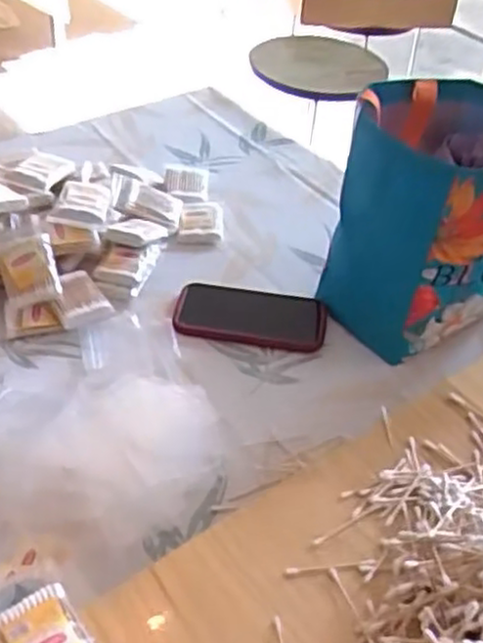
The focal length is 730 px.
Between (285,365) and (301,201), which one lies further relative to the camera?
(301,201)

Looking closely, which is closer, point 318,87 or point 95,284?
point 95,284

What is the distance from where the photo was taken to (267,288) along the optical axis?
89.9 cm

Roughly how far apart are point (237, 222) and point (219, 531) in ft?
1.747

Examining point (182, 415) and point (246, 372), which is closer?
point (182, 415)

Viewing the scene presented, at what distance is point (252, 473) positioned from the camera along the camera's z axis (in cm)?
69.9

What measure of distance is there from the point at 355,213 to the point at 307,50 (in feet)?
2.912

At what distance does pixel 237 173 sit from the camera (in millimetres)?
1127

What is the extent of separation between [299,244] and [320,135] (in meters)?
0.664

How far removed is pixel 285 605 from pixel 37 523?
0.747 ft

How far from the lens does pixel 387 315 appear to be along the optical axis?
0.809m

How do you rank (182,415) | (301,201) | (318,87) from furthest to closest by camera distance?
(318,87)
(301,201)
(182,415)

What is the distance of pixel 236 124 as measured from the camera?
4.089ft

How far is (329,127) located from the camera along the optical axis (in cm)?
154.9

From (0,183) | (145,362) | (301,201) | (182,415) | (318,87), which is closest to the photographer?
(182,415)

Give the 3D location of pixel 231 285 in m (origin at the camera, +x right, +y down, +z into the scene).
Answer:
(-0.013, -0.044, 0.902)

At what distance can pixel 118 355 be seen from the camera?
80.3 cm

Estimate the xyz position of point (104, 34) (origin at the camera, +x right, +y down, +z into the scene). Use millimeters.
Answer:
(-508, -1063, 2710)

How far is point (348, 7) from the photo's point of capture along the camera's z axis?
1.805 metres

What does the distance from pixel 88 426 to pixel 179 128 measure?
660mm

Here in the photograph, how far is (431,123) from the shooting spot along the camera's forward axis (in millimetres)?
849

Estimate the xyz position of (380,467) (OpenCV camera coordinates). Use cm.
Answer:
(12.1, 12.7, 63.4)

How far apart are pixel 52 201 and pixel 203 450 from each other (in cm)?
39.0
